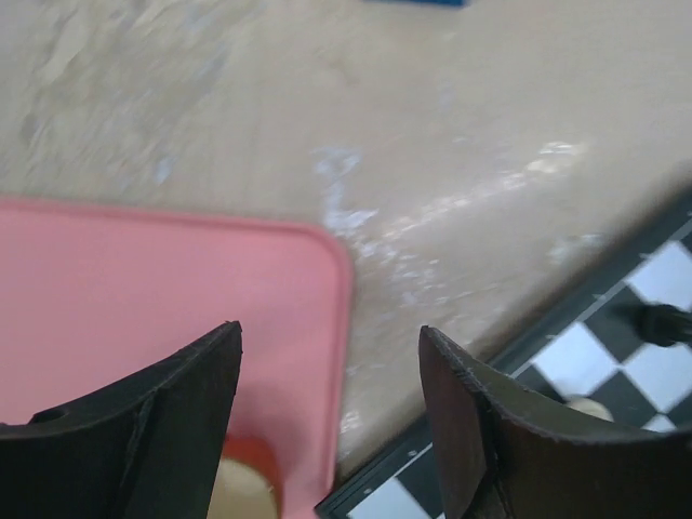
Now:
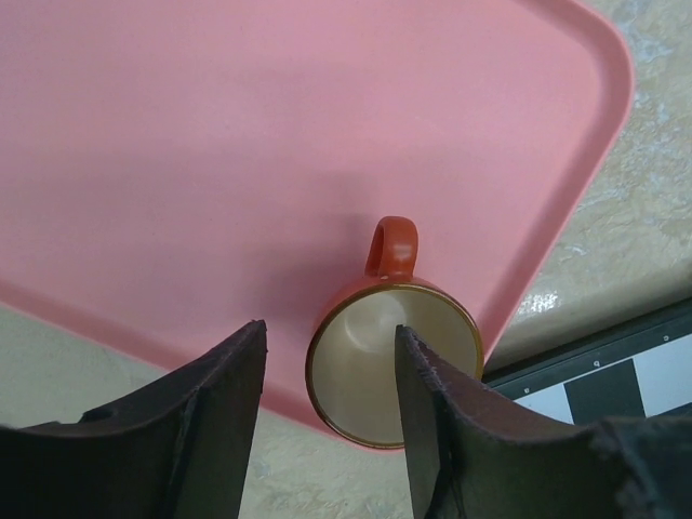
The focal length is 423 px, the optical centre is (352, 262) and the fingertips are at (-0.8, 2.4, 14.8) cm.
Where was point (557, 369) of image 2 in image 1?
[383, 465]
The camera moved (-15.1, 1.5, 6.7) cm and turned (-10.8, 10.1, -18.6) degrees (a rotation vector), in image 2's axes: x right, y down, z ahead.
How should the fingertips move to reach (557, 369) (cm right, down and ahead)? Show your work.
Same point in image 1: (383, 465)
Lens distortion: small
Corrected for the turn = (383, 465) rotated by (10.8, -10.1, 18.6) degrees = (259, 365)
Shift in x = 259 − 557 = -298 px
Pixels from centre = 259 − 352 = -93 px
Depth = (focal length × move right − pixels from centre × move ahead) / shift = (423 × (-15.1) − (-93) × 6.7) / (-298) = (-6387.3 − (-623.1)) / (-298) = -5764.2 / (-298) = 19.3 cm
Right of the camera = (x − centre x) × depth / focal length = (557 − 352) × 19.3 / 423 = 9.4 cm
Down from the camera = (y − centre y) × depth / focal length = (369 − 262) × 19.3 / 423 = 4.9 cm
Offset = (right, down, depth) − fingertips = (9.4, 4.9, 19.3) − (-0.8, 2.4, 14.8) = (10.2, 2.5, 4.5) cm
Is that point where the fingertips would close? no
